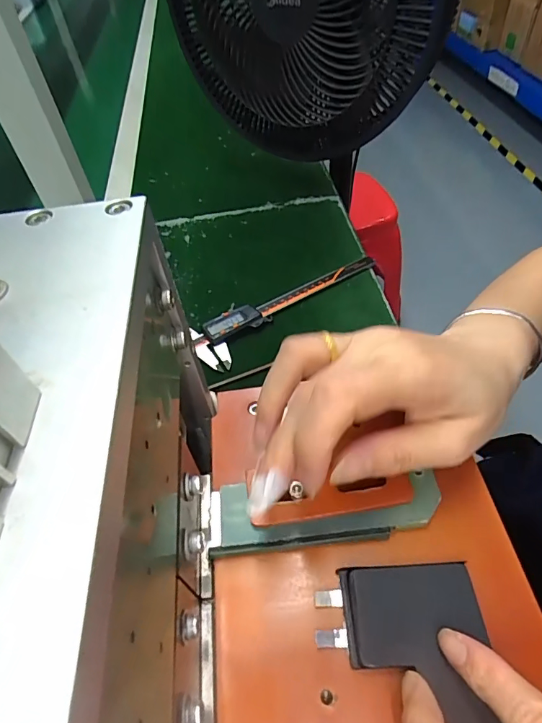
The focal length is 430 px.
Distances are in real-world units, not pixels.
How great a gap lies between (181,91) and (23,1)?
1.364 metres

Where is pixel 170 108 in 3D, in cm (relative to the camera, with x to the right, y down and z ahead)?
(-18.3, -45.9, 78.8)

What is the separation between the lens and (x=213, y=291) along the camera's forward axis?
496 mm

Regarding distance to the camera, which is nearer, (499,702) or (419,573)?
(499,702)

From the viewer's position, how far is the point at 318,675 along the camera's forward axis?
176 millimetres

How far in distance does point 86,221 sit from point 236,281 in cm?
34.6

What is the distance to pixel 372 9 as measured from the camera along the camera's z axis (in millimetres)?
431

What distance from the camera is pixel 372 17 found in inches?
17.07

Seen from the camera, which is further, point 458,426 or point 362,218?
point 362,218

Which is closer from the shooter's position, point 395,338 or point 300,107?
point 395,338

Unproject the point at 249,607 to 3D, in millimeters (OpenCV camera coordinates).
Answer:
(-9, 108, 191)

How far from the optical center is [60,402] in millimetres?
106

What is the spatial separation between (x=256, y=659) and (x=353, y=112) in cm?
52.8

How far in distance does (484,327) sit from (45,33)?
221.0 centimetres

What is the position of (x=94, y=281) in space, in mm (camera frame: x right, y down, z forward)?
(-55, -25, 134)

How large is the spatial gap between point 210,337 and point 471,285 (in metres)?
2.258

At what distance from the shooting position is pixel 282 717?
17.0cm

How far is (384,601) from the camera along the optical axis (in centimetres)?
19.0

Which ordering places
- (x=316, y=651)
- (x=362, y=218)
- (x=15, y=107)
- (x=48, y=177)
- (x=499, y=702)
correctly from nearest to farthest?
(x=499, y=702) < (x=316, y=651) < (x=15, y=107) < (x=48, y=177) < (x=362, y=218)

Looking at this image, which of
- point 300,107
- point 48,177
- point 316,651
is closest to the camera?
point 316,651

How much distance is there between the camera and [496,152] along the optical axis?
2.123 meters

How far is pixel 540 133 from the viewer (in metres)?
1.659
